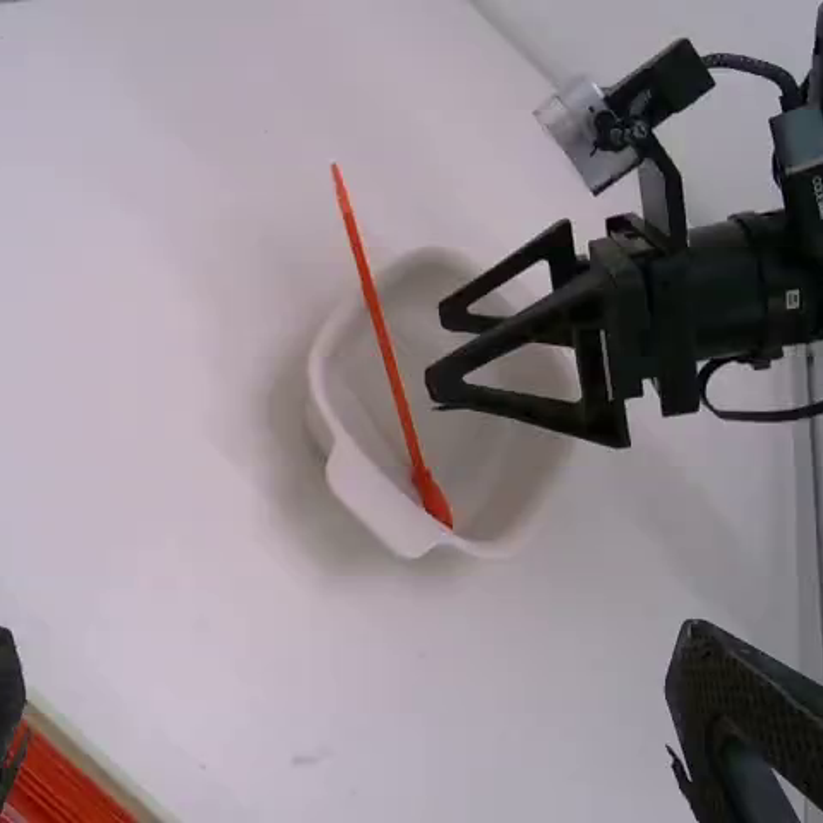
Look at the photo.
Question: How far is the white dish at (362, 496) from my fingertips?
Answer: 7.8 inches

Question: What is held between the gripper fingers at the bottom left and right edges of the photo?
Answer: Nothing

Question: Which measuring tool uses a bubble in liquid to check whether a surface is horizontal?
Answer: A spirit level

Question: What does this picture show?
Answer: A black robot gripper reaches over a white dish with a thin orange-red stick in it on a white surface, with more red sticks in a container at the bottom left corner.

